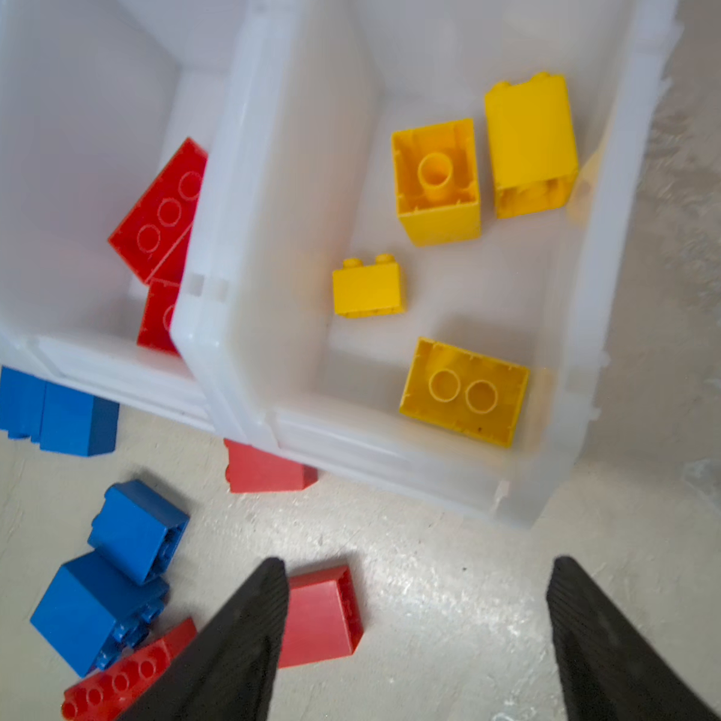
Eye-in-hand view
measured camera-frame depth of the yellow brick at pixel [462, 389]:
0.17m
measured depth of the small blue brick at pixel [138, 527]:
0.21m
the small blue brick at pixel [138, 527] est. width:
0.04m
